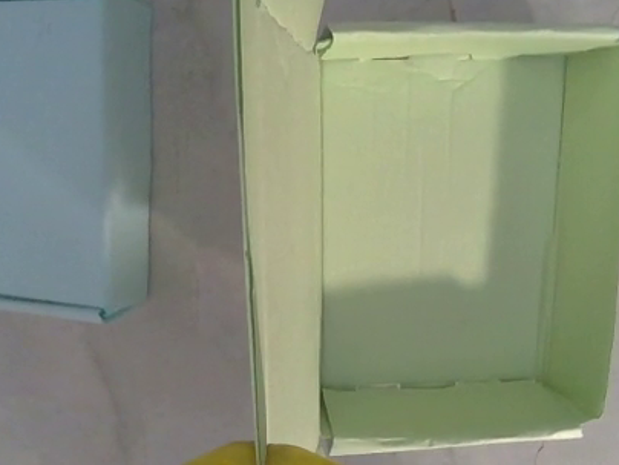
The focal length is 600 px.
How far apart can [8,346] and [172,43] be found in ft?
0.660

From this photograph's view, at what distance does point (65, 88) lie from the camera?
266 millimetres

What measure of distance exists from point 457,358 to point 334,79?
0.434ft

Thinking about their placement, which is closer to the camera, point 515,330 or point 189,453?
point 515,330

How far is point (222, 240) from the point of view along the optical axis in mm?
304

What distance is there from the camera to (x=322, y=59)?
238 mm

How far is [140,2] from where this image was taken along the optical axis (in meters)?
0.285

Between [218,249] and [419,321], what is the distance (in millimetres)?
106

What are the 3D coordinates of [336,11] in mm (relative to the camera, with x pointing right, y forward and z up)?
(12, 276, 99)

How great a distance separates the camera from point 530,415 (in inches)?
9.73

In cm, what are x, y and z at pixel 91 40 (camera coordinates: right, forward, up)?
(-9.6, 26.0, 8.4)

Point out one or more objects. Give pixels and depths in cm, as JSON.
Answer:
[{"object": "pale blue closed box", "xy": [36, 151], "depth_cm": 27.3}]

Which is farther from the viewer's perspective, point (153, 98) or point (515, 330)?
point (153, 98)

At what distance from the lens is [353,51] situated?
0.230 meters

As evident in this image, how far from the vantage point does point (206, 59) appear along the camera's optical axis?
0.292 m

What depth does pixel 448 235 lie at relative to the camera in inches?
10.33

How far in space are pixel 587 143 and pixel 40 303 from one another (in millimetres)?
252

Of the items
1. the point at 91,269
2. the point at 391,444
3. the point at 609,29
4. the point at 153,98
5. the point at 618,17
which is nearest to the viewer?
the point at 609,29
